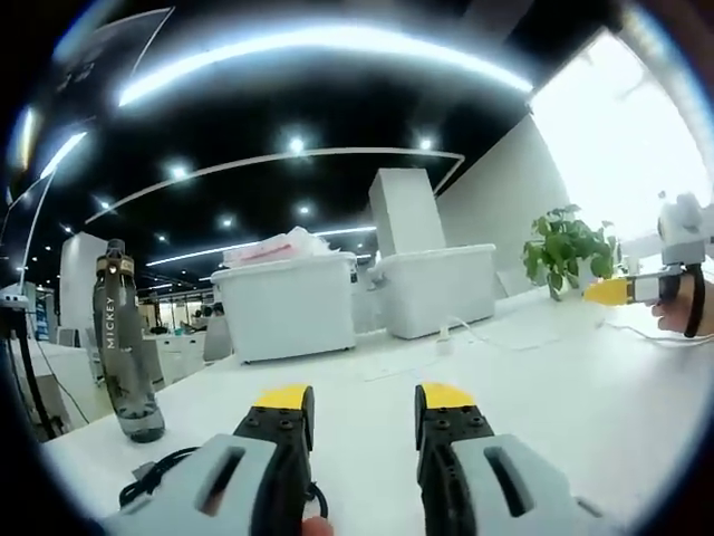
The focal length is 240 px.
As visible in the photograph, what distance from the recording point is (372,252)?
545.1 cm

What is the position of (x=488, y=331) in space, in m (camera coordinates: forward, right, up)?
(0.532, 0.315, -0.150)

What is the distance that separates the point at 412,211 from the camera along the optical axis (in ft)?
10.017

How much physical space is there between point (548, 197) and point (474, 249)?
7.470ft

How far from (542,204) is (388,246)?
211.2 cm

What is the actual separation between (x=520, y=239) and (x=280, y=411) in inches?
126.37

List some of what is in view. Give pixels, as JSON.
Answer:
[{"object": "white desk", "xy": [558, 391]}, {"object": "dark water bottle", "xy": [121, 346]}, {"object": "black cable", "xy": [154, 475]}]

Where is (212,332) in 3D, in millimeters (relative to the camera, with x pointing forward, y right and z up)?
(1760, -1383, -542)

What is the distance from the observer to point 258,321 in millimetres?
606

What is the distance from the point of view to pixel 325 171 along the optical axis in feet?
10.814

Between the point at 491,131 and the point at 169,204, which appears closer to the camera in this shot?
the point at 491,131

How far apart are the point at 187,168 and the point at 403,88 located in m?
2.919

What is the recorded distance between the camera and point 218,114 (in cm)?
174.5

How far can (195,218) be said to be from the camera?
348.6 cm

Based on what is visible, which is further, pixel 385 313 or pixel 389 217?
pixel 389 217

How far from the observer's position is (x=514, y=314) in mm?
641

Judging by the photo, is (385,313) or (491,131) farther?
(491,131)

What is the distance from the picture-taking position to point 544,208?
2.047 m
